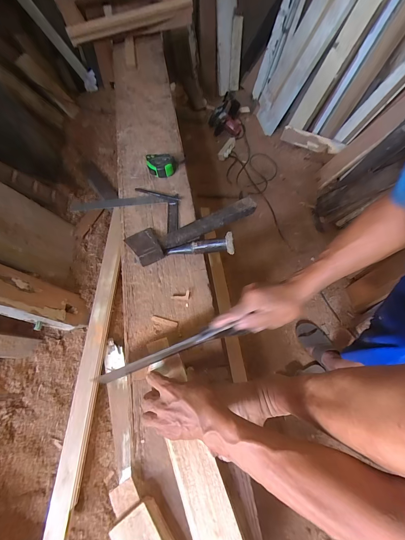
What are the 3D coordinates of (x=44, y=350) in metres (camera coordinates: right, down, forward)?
(-0.562, 0.285, 0.898)

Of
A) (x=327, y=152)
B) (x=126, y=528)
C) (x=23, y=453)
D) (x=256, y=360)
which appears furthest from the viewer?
(x=327, y=152)

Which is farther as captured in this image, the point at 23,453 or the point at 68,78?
the point at 68,78

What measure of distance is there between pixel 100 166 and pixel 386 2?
73.22 inches

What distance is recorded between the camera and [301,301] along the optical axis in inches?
16.32

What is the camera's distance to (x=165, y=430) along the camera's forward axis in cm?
39.4

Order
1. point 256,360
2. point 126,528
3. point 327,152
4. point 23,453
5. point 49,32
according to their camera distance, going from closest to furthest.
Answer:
point 126,528 < point 23,453 < point 256,360 < point 49,32 < point 327,152

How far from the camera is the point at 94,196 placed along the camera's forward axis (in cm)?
125.9

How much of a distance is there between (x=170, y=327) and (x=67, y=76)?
1873 mm

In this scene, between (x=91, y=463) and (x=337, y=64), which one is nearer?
(x=91, y=463)

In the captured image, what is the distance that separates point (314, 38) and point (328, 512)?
254.4 cm

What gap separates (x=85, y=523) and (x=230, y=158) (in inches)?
77.65

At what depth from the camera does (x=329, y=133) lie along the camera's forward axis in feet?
6.356

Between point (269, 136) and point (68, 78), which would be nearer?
point (68, 78)

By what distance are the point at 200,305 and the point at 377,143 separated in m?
1.493

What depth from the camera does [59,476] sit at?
30.29 inches

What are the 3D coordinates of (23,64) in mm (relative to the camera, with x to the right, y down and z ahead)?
(-893, -1025, 1266)

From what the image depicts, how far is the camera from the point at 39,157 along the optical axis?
4.143ft

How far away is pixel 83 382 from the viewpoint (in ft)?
2.918

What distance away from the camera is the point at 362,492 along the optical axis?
0.812 feet

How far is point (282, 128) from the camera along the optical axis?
202.2cm

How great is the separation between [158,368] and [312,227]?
1341 mm

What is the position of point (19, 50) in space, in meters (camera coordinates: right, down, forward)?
(-1.084, -1.300, 1.499)
